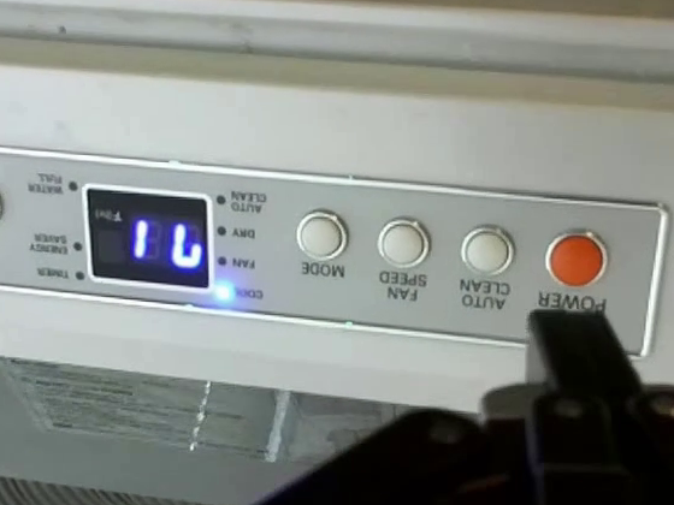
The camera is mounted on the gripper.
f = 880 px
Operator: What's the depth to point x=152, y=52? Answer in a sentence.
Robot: The camera is 28.0 cm from point x=152, y=52.
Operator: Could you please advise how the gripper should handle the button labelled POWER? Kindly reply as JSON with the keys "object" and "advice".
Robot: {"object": "power button", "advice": "Press it gently and straight in at its centre, then release, without touching the neighbouring buttons."}
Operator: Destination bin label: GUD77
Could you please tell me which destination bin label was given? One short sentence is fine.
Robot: The destination bin label is GUD77.
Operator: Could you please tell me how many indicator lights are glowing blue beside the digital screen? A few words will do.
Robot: Just one light.
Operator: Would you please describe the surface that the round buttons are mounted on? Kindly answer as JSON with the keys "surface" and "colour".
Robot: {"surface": "flat control panel on the front of an appliance", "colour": "grey"}
